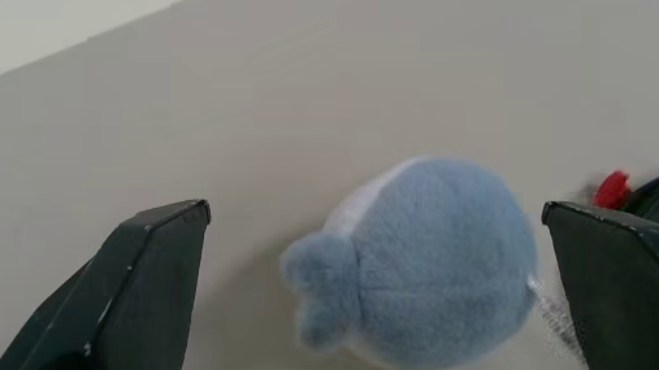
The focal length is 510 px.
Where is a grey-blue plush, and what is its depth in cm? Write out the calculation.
Position in the image: (412, 275)
Edges: (387, 171), (436, 368)
Apparent size = √((436 − 387)² + (368 − 171)²) = 203 px
Real size ≈ 6.2 cm
Distance from the camera = focal length × real size ÷ apparent size = 510 × 6.2 ÷ 203 = 15.6 cm
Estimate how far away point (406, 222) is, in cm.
15.1
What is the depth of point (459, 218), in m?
0.15
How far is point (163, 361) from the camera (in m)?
0.08
